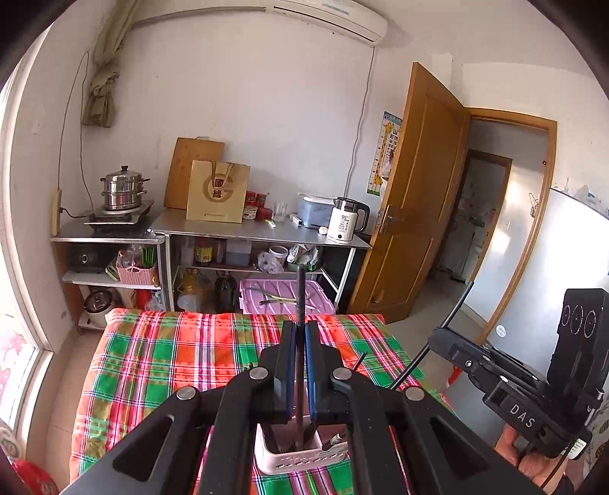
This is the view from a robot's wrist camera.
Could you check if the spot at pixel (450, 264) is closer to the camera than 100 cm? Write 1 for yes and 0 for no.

0

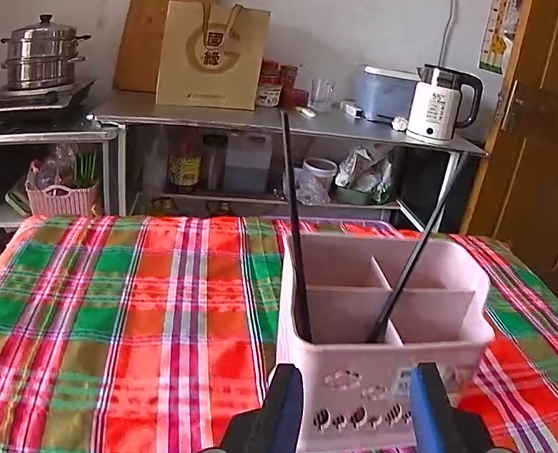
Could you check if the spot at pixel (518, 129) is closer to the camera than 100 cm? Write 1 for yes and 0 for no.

0

